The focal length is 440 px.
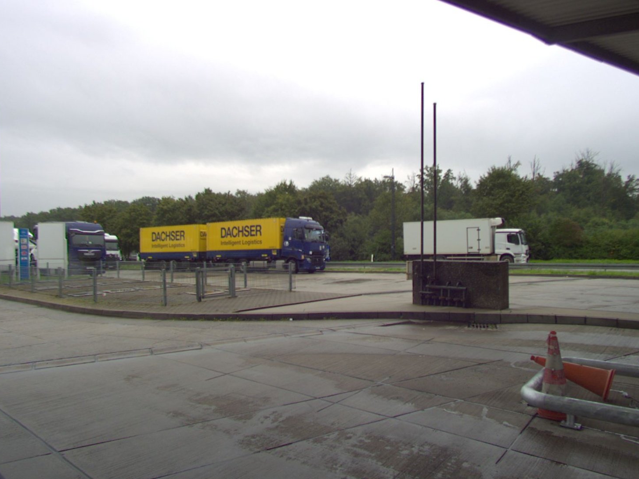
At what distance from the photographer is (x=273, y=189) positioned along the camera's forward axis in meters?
57.0

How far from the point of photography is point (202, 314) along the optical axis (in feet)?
32.4

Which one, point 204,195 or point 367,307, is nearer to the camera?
point 367,307

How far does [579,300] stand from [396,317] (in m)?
6.81

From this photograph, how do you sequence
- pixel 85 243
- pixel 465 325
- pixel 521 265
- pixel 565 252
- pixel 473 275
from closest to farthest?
pixel 465 325 → pixel 473 275 → pixel 521 265 → pixel 85 243 → pixel 565 252

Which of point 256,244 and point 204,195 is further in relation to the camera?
point 204,195

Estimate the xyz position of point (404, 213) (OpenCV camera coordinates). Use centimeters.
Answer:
(940, -279, 4844)

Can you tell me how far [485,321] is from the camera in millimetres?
8978

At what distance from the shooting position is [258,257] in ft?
108

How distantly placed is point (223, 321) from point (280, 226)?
2231cm

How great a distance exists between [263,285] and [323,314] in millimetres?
4463

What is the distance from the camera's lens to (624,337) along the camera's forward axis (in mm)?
7262

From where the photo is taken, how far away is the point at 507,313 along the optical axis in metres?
8.91

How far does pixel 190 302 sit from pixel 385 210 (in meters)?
37.9

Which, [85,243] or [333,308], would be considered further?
[85,243]

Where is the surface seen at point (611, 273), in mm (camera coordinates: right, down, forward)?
(15360, 1730, 22795)

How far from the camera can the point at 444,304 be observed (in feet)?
33.2

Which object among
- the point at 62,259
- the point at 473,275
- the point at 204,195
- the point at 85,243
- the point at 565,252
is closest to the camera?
the point at 473,275

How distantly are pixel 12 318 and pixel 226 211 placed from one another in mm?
48718

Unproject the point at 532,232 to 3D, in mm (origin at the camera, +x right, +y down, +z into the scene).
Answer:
(19689, -623, 40224)

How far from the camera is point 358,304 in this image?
36.4 ft

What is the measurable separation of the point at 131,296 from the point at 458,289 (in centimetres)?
986

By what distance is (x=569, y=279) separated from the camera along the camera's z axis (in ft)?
70.7
